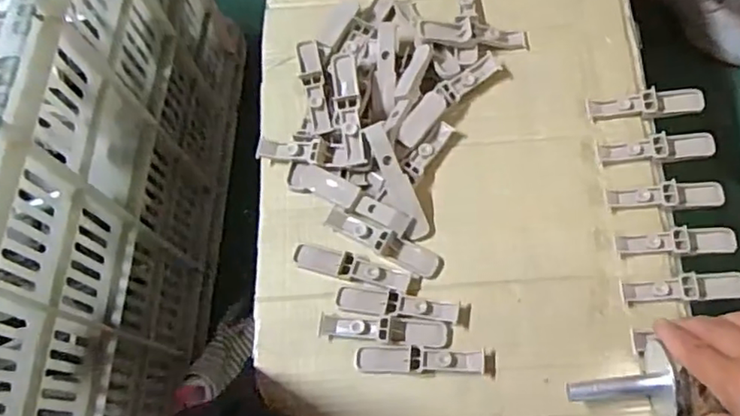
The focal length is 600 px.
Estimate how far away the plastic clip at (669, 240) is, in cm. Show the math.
Opposite edges: (615, 242), (737, 240)
True size ≈ 9.9 cm
Size in the image = √((737 - 615)² + (242 - 240)²) = 122 px
Depth = focal length × true size / size in the image = 600 × 9.9 / 122 = 48.7 cm
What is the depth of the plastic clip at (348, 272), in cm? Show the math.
Opposite edges: (293, 254), (419, 282)
True size ≈ 10.3 cm
Size in the image = √((419 - 293)² + (282 - 254)²) = 129 px
Depth = focal length × true size / size in the image = 600 × 10.3 / 129 = 47.9 cm
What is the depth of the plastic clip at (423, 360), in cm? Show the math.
Opposite edges: (354, 360), (493, 360)
True size ≈ 10.6 cm
Size in the image = 493 - 354 = 139 px
Depth = focal length × true size / size in the image = 600 × 10.6 / 139 = 45.8 cm
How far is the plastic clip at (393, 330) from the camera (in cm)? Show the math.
Opposite edges: (320, 323), (452, 335)
True size ≈ 10.2 cm
Size in the image = √((452 - 320)² + (335 - 323)²) = 133 px
Depth = focal length × true size / size in the image = 600 × 10.2 / 133 = 46.0 cm
